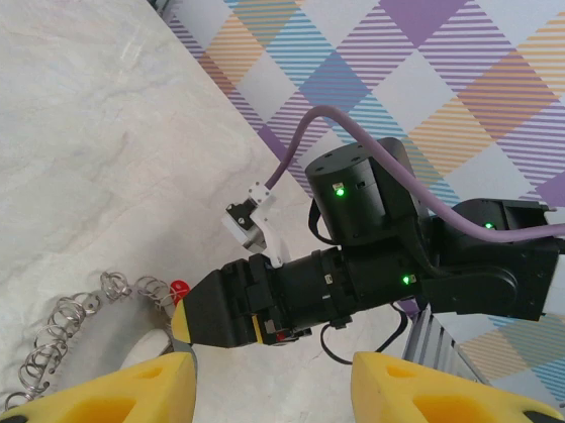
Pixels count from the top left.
(1) How far back from the lens is the spot at (166, 132) in millimetres? A rough figure will do.
Solution: The camera sees the spot at (166, 132) at a depth of 506 mm.
(2) Of the spot at (336, 199) and the spot at (85, 301), which lies nearer to the camera?
Solution: Out of the spot at (336, 199) and the spot at (85, 301), closest to the camera is the spot at (336, 199).
(3) Out of the spot at (166, 367) and the spot at (98, 101), which one is the farther away?
Solution: Comparing how far the spot at (166, 367) and the spot at (98, 101) are from the camera, the farther is the spot at (98, 101).
(4) Report the point-to-point distance between the spot at (85, 301) and the spot at (166, 132). Measure in millimetres. A rough figure will do.
Solution: As the crow flies, the spot at (85, 301) to the spot at (166, 132) is 257 mm.
(5) What depth does the camera see the spot at (111, 105) at in millimetres? A rough figure will do.
Solution: In camera coordinates, the spot at (111, 105) has a depth of 467 mm.
